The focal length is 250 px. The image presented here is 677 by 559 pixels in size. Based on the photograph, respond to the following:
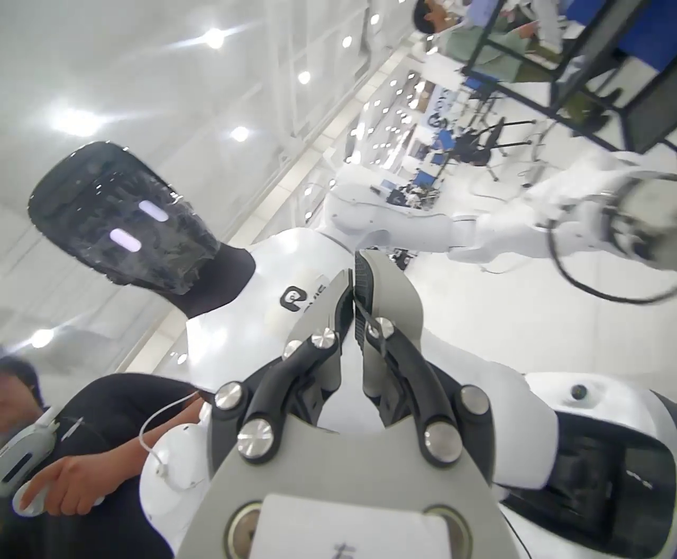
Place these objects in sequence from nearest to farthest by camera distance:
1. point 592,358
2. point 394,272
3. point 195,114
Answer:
point 394,272 < point 592,358 < point 195,114

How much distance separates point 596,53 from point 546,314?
3.878 feet

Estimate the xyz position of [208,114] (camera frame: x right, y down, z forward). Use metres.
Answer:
(-1.751, -1.962, 3.111)

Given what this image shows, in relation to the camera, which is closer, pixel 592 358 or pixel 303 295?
pixel 303 295

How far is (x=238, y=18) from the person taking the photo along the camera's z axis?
2789 millimetres

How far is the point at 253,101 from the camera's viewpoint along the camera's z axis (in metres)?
3.576

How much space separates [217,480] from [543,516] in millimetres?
974

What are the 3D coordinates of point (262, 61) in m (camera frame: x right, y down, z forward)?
(-1.150, -2.854, 3.360)

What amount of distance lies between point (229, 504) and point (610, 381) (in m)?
0.954

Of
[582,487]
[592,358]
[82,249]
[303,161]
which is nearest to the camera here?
[82,249]

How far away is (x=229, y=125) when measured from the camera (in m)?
3.448

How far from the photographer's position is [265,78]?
3.545 m

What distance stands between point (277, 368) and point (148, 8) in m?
3.648

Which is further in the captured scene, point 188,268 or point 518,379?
point 518,379

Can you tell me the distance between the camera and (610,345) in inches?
37.30

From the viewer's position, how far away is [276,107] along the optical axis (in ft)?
12.999

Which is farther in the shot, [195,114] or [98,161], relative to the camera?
[195,114]

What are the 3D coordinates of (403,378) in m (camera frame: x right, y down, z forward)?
(0.017, 0.032, 0.072)

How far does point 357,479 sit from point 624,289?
152.1 cm

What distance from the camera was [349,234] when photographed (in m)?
0.499

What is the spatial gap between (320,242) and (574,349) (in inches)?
52.56

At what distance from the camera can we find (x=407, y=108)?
580.0 centimetres

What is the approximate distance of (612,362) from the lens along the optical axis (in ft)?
2.974
